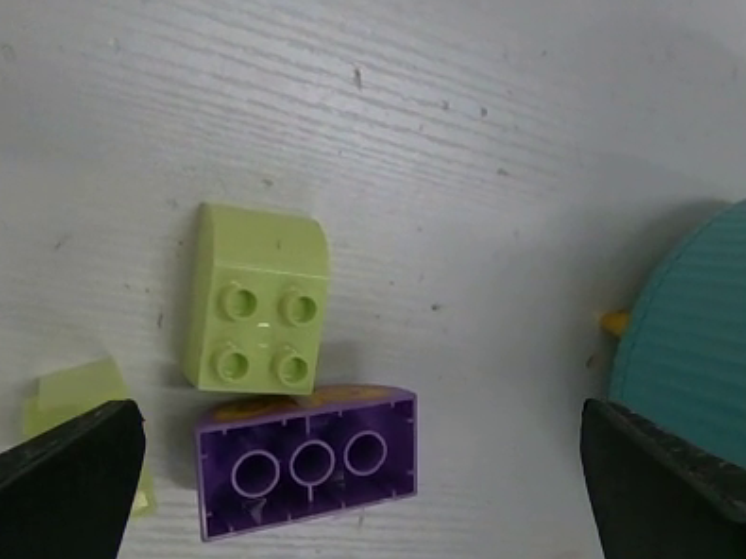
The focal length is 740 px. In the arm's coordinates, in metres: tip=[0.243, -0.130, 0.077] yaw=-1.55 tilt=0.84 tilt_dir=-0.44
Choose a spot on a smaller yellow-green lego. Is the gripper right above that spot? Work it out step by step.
Smaller yellow-green lego: at (70, 391)
Where the gripper would land: (280, 373)
Gap right in the picture ≈ -0.051 m
Gap up in the picture ≈ 0.000 m
Picture right, in the arm's axes = (cos(yaw), sin(yaw)) = (cos(-1.55), sin(-1.55)) = (0.021, -1.000)
Picture up, in the arm's axes = (-sin(yaw), cos(yaw)) = (1.000, 0.021)
Move = gap right × picture right + gap up × picture up = -0.051 × (0.021, -1.000) + 0.000 × (1.000, 0.021) = (-0.001, 0.051) m
Target = tip + move = (0.243, -0.130) + (-0.001, 0.051) = (0.242, -0.079) m
Distance to move = √((-0.001)² + 0.051²) = 0.051 m
Lined up (within 0.02 m)? 0.051 ≥ 0.02, so no
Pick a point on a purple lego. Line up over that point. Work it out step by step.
Purple lego: at (327, 452)
Where the gripper would land: (280, 373)
Gap right in the picture ≈ 0.013 m
Gap up in the picture ≈ -0.024 m
Picture right, in the arm's axes = (cos(yaw), sin(yaw)) = (cos(-1.55), sin(-1.55)) = (0.021, -1.000)
Picture up, in the arm's axes = (-sin(yaw), cos(yaw)) = (1.000, 0.021)
Move = gap right × picture right + gap up × picture up = 0.013 × (0.021, -1.000) + (-0.024) × (1.000, 0.021) = (-0.024, -0.014) m
Target = tip + move = (0.243, -0.130) + (-0.024, -0.014) = (0.219, -0.144) m
Distance to move = √((-0.024)² + (-0.014)²) = 0.028 m
Already lined up (within 0.02 m)? 0.028 ≥ 0.02, so no
